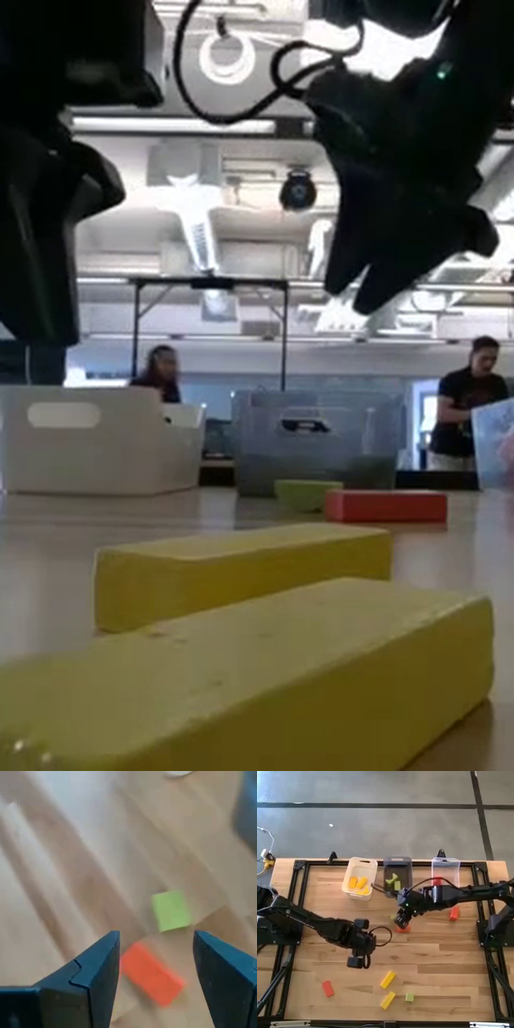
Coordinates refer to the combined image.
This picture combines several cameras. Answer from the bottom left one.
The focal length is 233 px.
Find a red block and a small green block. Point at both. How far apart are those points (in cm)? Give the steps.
Red block: pixel (150, 974), depth ≈ 21.4 cm
Small green block: pixel (171, 909), depth ≈ 21.9 cm
Offset in the image plane ≈ 6.3 cm
Depth offset = 21.9 - 21.4 = 0.5 cm
Distance = √(offset in the image plane² + depth offset²) = √(6.3² + 0.5²) = 6.3 cm
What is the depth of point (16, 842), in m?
0.27
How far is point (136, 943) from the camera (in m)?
0.22
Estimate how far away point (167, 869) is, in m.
0.24
